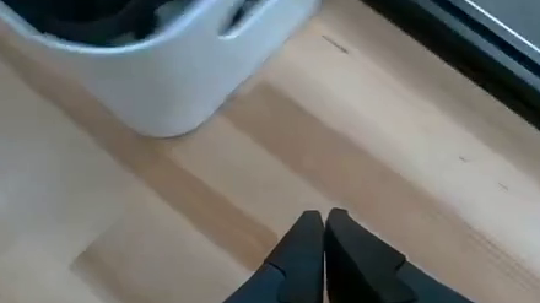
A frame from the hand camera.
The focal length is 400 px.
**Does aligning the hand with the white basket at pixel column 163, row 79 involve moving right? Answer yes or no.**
No.

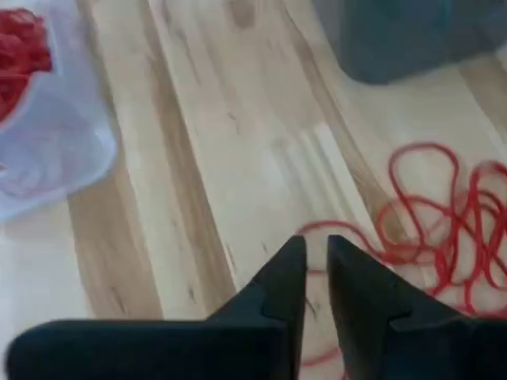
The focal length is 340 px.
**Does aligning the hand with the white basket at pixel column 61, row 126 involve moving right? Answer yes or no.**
No.

